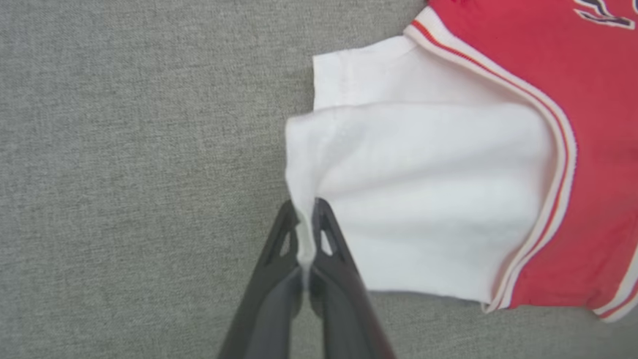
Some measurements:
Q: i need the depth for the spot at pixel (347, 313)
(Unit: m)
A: 0.069
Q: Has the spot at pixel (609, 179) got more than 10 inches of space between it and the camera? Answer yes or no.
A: no
